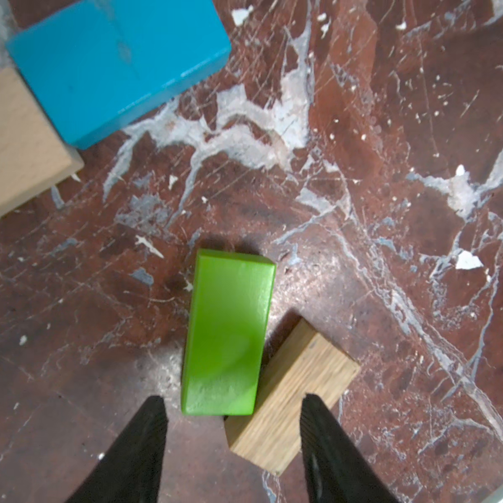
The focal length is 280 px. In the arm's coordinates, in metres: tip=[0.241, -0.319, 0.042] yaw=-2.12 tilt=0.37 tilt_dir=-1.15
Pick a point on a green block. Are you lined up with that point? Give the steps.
Green block: pixel (226, 330)
Going straight down, the gripper lands at: (224, 379)
Offset right in the picture ≈ 0.001 m
Offset up in the picture ≈ 0.019 m
Picture right, in the arm's axes = (cos(yaw), sin(yaw)) = (cos(-2.12), sin(-2.12)) = (-0.522, -0.853)
Picture up, in the arm's axes = (-sin(yaw), cos(yaw)) = (0.853, -0.522)
Move = offset right × picture right + offset up × picture up = 0.001 × (-0.522, -0.853) + 0.019 × (0.853, -0.522) = (0.016, -0.011) m
Goal = tip + move = (0.241, -0.319) + (0.016, -0.011) = (0.257, -0.330) m
Length of the move = √(0.016² + (-0.011)²) = 0.019 m
Lined up (within 0.02 m)? 0.019 < 0.02, so yes
